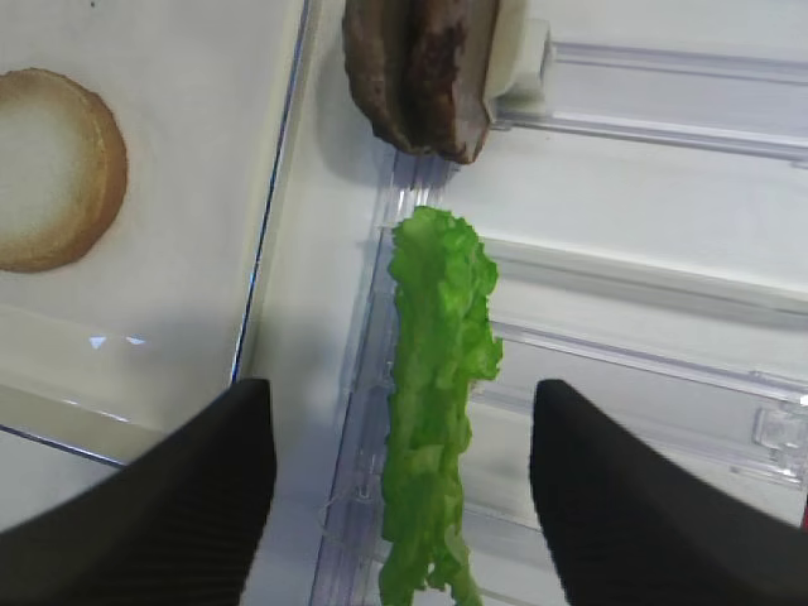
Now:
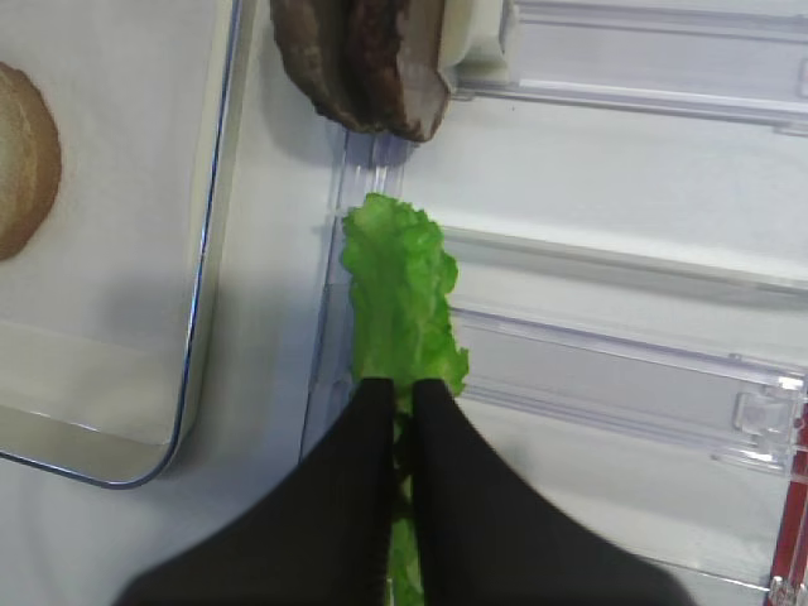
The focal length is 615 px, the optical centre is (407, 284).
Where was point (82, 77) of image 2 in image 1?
[152, 101]
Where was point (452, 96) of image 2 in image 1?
[492, 126]
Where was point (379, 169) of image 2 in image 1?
[421, 190]
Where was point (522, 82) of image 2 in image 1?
[557, 115]
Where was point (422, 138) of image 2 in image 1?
[466, 160]
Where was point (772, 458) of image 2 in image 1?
[790, 472]
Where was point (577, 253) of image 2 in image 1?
[605, 272]
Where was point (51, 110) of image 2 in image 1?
[121, 129]
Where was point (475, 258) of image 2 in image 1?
[509, 274]
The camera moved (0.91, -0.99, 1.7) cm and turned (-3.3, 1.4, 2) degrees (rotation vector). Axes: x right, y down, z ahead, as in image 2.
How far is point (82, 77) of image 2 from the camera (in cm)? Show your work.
Same point in image 1: (152, 101)
Lens distortion: small
Corrected for the turn = (152, 101) rotated by (3.3, -1.4, -2) degrees = (122, 69)
Parallax in x = 122 - 82 = 40 px
Pixels from centre = 122 - 407 = -285 px
Depth = (focal length * move right - pixels from centre * move ahead) / parallax = (615 * 0.91 - (-285) * 1.7) / 40 = (559.65 - (-484.5)) / 40 = 1044.15 / 40 = 26.1 cm
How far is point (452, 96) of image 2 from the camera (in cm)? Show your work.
Same point in image 1: (492, 126)
Lens distortion: small
Corrected for the turn = (492, 126) rotated by (3.3, -1.4, -2) degrees = (472, 86)
Parallax in x = 472 - 452 = 20 px
Pixels from centre = 472 - 407 = 65 px
Depth = (focal length * move right - pixels from centre * move ahead) / parallax = (615 * 0.91 - 65 * 1.7) / 20 = (559.65 - 110.5) / 20 = 449.15 / 20 = 22.5 cm
